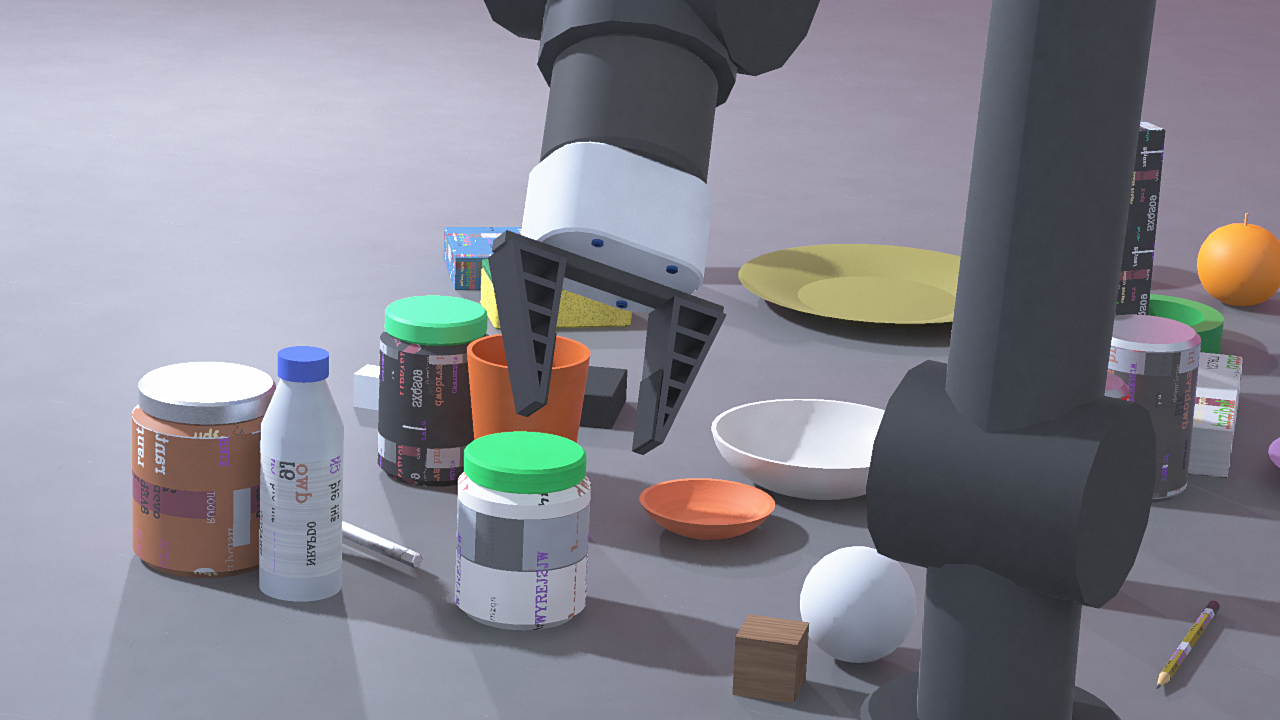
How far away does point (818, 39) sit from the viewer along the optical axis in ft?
11.67

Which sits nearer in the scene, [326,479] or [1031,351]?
[1031,351]

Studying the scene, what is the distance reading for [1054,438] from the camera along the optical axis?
1657mm

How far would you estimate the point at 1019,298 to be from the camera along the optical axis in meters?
1.66

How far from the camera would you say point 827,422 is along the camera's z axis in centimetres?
224.7

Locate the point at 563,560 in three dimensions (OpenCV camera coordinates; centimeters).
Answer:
(-4.4, 11.6, 192.0)

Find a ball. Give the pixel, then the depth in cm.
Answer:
[858, 604], 186.8 cm

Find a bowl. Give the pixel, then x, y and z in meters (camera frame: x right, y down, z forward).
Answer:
(707, 507), at (0.043, 0.095, 2.129)

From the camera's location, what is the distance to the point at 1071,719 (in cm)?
174.2

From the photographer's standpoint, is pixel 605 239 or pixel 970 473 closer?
pixel 605 239

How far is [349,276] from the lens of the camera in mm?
2614

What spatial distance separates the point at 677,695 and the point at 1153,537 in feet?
1.38

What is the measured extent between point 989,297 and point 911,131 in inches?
59.76

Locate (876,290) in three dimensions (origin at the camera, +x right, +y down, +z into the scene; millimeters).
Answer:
(188, -55, 2627)

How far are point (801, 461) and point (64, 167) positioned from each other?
37.07 inches

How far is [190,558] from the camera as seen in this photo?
197.7cm

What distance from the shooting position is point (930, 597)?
1722 millimetres

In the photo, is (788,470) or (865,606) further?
(788,470)

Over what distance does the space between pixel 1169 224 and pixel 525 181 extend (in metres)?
0.56
